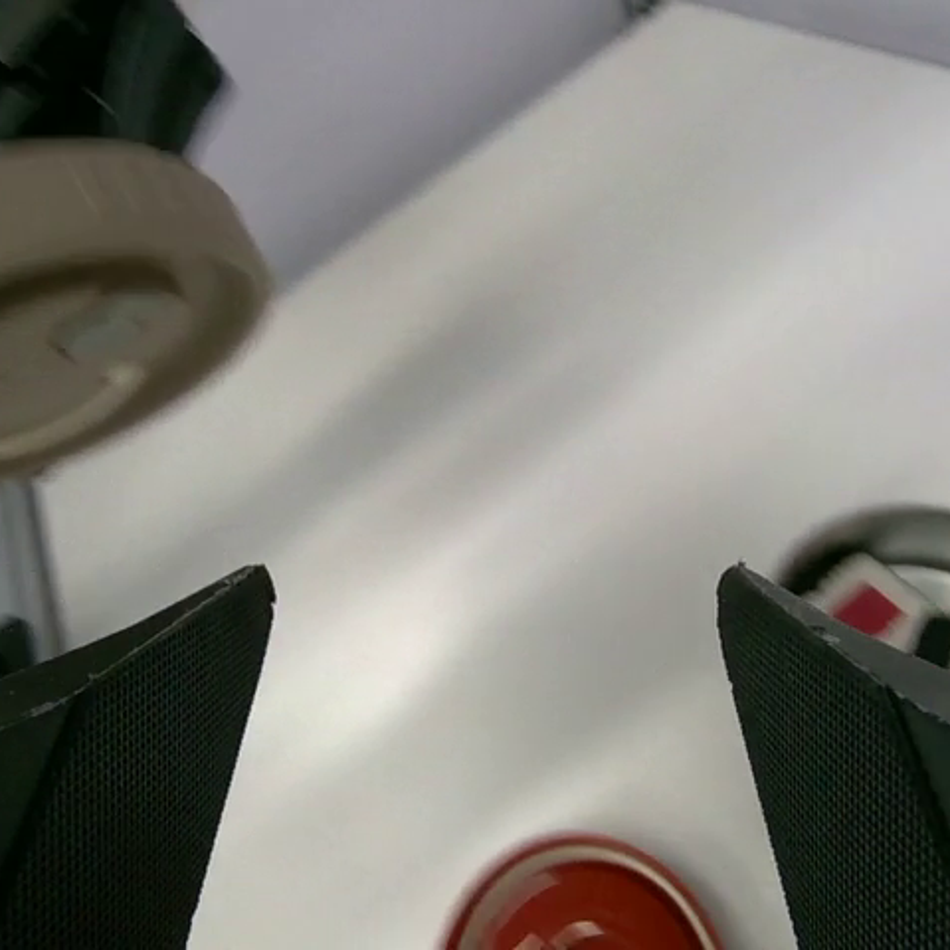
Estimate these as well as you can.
how far sideways is the red disc from the tool tip
3.4 cm to the right
Where is the beige lid left-right relative to the gripper fingers, and how far?
8.2 cm to the left
Does the TCP fall short of the beige lid after 10 cm along its heading? (Y/N)
N
